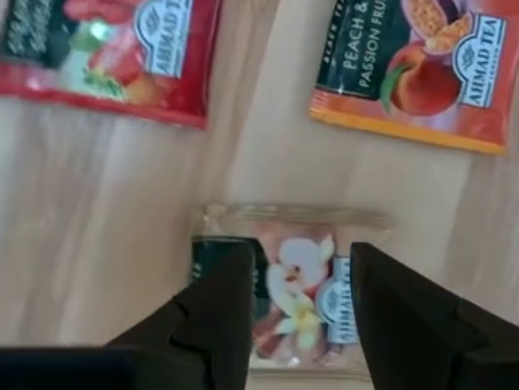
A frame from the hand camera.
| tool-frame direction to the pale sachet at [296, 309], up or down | down |
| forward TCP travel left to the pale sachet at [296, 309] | 4.3 cm |
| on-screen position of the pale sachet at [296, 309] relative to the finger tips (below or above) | below |
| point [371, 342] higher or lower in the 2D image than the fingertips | lower |
